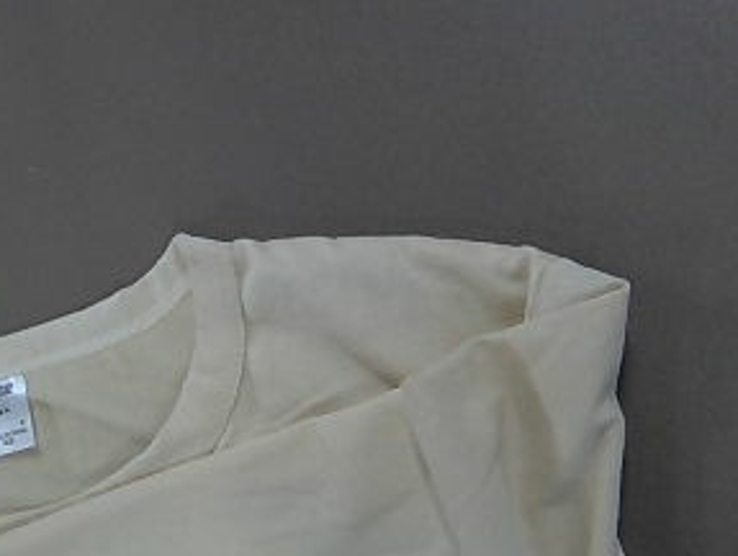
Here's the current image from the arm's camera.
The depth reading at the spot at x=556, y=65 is 37.3 cm.
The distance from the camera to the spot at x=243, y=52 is 40.4 cm.
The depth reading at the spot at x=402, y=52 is 38.8 cm.
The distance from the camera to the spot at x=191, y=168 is 40.6 cm.
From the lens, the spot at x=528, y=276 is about 35.8 cm away.
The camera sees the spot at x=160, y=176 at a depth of 40.8 cm.
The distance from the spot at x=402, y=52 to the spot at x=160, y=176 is 9.4 cm.
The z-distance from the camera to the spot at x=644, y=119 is 36.5 cm.
